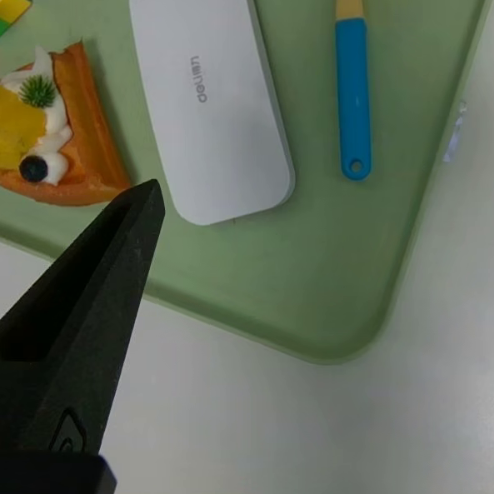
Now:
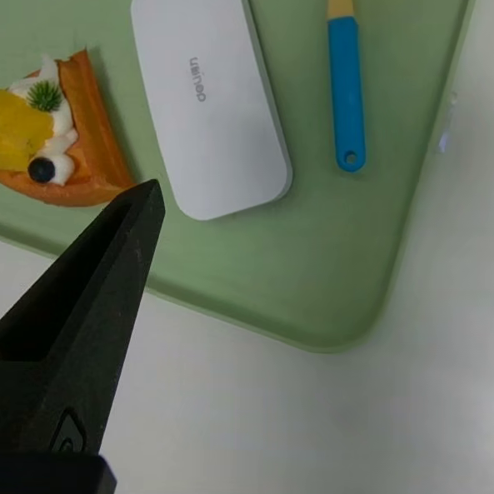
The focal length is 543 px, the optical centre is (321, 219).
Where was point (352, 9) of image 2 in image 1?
[362, 10]
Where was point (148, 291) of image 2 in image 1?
[147, 295]
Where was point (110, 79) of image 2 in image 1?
[107, 74]
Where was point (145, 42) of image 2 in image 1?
[145, 39]
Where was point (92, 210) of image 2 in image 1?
[89, 210]
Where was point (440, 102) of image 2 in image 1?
[450, 109]
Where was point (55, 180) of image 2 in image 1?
[48, 179]
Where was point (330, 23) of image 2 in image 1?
[338, 24]
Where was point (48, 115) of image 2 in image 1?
[41, 111]
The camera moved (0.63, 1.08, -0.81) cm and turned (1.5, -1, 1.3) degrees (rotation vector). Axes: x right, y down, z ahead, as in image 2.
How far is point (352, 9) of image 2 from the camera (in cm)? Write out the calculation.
Same point in image 1: (362, 10)
Lens distortion: small
Without the rotation = (362, 10) rotated by (-1.5, 1, -1.3) degrees = (367, 25)
Disparity in y = 25 - 9 = 16 px
Pixels from centre = 25 - 219 = -194 px
Depth = (focal length * move down - pixels from centre * move ahead) / disparity = (543 * 1.08 - (-194) * (-0.81)) / 16 = (586.44 - 157.14) / 16 = 429.3 / 16 = 26.8 cm
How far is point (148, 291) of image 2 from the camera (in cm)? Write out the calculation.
Same point in image 1: (147, 295)
Lens distortion: small
Without the rotation = (147, 295) rotated by (-1.5, 1, -1.3) degrees = (159, 313)
Disparity in y = 313 - 291 = 22 px
Pixels from centre = 313 - 219 = 94 px
Depth = (focal length * move down - pixels from centre * move ahead) / disparity = (543 * 1.08 - 94 * (-0.81)) / 22 = (586.44 - (-76.14)) / 22 = 662.58 / 22 = 30.1 cm
